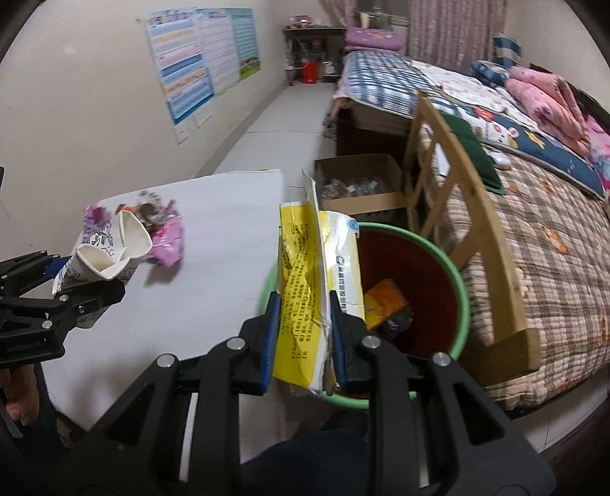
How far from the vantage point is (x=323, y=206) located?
29.64 inches

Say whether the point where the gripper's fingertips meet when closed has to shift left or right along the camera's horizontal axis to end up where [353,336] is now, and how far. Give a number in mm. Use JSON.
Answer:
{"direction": "right", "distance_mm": 18}

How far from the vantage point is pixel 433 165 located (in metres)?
0.516

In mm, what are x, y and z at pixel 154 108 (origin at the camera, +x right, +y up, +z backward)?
(-617, 545, -722)

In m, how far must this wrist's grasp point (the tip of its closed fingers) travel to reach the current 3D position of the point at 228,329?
0.179

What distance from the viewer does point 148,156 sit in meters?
0.767

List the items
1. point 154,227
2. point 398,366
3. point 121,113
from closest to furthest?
point 398,366 < point 154,227 < point 121,113

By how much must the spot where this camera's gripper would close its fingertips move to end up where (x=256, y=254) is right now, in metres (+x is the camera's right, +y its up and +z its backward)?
(-0.067, 0.016, -0.202)

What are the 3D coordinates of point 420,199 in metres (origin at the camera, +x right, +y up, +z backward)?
(0.348, 0.120, -0.628)

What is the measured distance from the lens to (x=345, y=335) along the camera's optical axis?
0.084 metres

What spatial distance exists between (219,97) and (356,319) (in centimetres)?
147.0

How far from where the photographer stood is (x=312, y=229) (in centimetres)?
13.2

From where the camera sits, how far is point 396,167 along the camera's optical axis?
75.6cm

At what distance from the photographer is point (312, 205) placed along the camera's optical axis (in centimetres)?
14.1

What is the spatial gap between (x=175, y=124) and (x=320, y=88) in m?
1.827

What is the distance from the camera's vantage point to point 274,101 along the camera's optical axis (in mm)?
1926

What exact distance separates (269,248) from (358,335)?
26.2 centimetres

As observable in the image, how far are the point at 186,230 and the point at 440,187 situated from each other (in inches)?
21.04

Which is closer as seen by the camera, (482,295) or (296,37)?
(482,295)

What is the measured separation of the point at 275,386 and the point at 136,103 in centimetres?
99.7

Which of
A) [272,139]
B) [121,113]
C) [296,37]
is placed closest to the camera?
[121,113]

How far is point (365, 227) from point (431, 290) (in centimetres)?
13.2

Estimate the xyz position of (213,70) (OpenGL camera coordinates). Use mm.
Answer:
(-510, 964, -1012)

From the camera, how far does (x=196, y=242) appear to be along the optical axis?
0.352 meters

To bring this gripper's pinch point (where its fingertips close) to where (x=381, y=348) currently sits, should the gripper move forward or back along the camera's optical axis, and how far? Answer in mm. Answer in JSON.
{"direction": "back", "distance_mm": 57}

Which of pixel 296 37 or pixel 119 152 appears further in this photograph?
pixel 296 37

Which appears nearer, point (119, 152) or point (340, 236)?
point (340, 236)
